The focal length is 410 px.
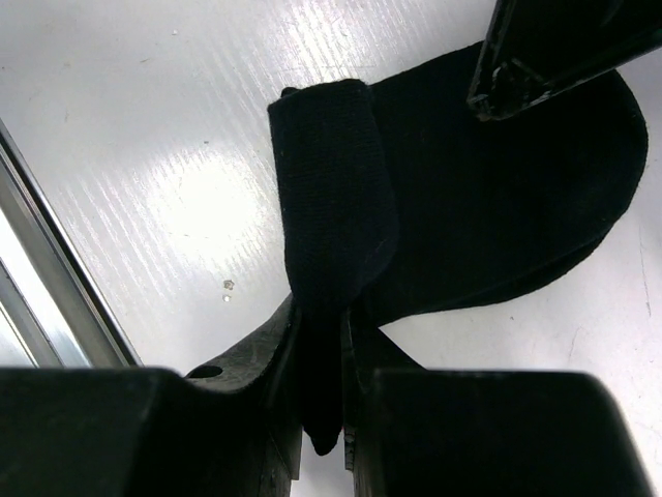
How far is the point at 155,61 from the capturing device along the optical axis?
152 mm

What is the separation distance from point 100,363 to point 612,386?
20.5cm

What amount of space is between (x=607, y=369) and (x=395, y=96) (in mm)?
137

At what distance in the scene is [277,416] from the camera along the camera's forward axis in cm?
7.7

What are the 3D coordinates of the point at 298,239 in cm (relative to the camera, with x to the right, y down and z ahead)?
(-1.2, -0.2, 11.8)

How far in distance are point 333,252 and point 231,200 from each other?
6.0 centimetres

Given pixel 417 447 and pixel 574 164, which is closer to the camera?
pixel 417 447

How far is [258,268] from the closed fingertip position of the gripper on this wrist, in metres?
0.029

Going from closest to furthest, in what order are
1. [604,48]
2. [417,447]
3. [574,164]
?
[417,447]
[604,48]
[574,164]

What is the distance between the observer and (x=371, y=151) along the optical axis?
4.59 inches

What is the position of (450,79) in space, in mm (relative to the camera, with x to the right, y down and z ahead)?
(41, -62, 149)

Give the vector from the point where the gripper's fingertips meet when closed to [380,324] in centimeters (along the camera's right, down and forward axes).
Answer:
(2.1, 1.1, 0.5)

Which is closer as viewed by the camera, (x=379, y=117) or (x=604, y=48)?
(x=604, y=48)

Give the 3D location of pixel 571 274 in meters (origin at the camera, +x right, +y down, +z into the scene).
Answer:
(0.092, 0.011, 0.160)

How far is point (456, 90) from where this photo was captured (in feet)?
0.489

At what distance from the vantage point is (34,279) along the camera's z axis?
154 millimetres

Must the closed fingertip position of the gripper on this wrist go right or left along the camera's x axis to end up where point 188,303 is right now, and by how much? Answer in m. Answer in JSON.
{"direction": "left", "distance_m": 0.053}

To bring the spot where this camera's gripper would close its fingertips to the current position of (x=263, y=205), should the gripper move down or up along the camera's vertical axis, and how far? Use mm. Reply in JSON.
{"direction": "up", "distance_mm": 34}

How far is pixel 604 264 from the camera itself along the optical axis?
0.161 meters

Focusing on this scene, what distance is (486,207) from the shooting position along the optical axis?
149 mm

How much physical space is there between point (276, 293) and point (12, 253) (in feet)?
0.332

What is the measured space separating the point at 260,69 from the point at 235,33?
0.054ft

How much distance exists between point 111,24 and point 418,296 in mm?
154

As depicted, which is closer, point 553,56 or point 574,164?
point 553,56

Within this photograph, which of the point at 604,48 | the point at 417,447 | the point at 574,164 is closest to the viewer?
the point at 417,447

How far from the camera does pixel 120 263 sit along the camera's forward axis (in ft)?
0.511

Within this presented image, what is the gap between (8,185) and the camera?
15.3cm
